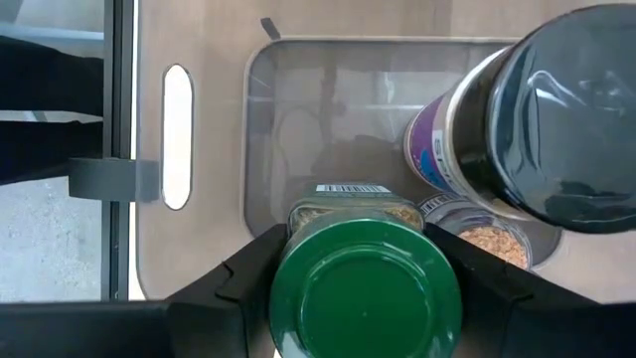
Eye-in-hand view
Pixel [331, 41] — depth? Use metres.
0.175 m
Find a grey bin. Give the pixel, then the depth in metres. Not visible? Then just say None.
[297, 118], 0.182 m
So how far away from us is pixel [615, 263] in this picture? Use metres.
0.166 m
